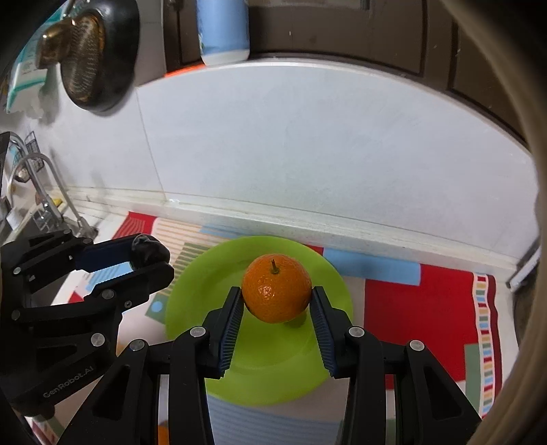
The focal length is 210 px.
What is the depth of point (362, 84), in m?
0.150
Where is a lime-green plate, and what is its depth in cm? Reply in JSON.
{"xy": [276, 365], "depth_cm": 19.2}
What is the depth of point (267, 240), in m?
0.294
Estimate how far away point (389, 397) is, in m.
0.158
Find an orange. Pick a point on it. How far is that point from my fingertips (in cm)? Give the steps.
Where the fingertips would meet: pixel (278, 293), depth ≈ 12.9 cm
Orange: pixel (276, 284), depth ≈ 10.4 cm
Forward = object depth - fingertip depth = 10.4 - 12.9 = -2.5 cm
Right of the fingertips ≈ -0.1 cm
Down from the fingertips ≈ -1.2 cm
Straight-line distance = √(forward² + right² + down²) = √((-2.5)² + (-0.1)² + (-1.2)²) = 2.8 cm
